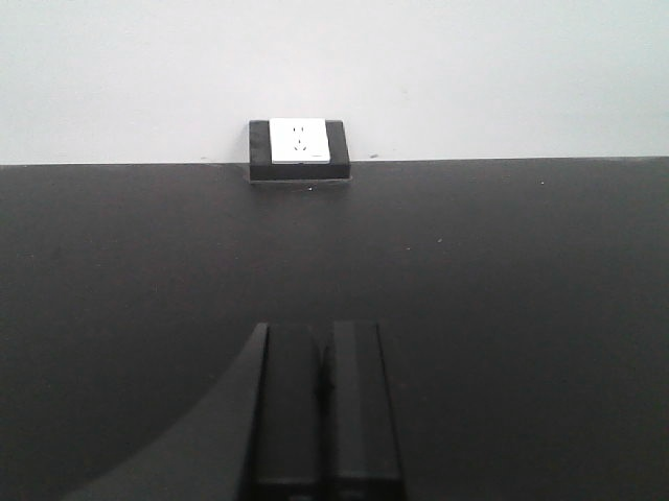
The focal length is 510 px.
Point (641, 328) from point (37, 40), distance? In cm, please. about 79 centimetres
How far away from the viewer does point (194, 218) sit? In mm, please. about 620 millimetres
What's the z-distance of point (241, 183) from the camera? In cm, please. about 74 centimetres
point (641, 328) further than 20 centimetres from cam yes
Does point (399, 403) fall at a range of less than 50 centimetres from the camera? yes
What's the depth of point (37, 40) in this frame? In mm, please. about 708 millimetres
